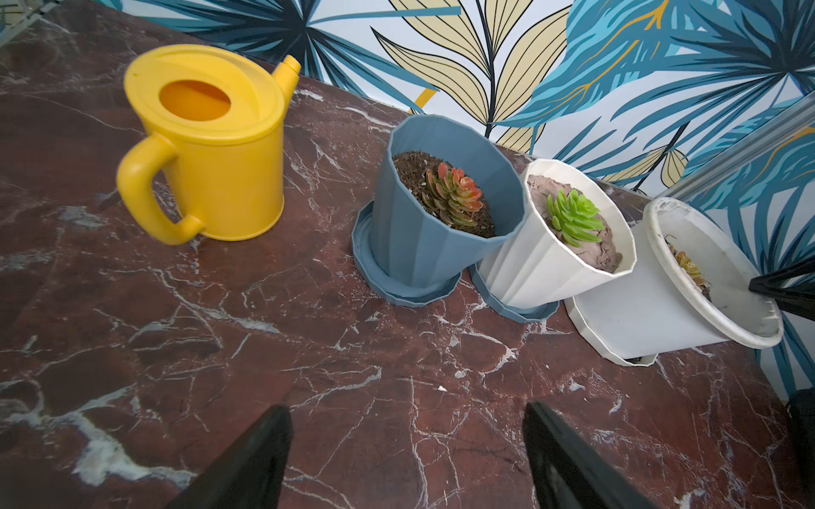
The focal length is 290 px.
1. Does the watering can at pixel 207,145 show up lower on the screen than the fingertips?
No.
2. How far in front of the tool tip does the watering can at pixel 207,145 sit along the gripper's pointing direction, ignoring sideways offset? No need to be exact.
It's 5 inches.
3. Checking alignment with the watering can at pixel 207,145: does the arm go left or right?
The answer is left.
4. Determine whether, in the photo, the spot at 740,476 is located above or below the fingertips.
In the photo, the spot at 740,476 is below the fingertips.
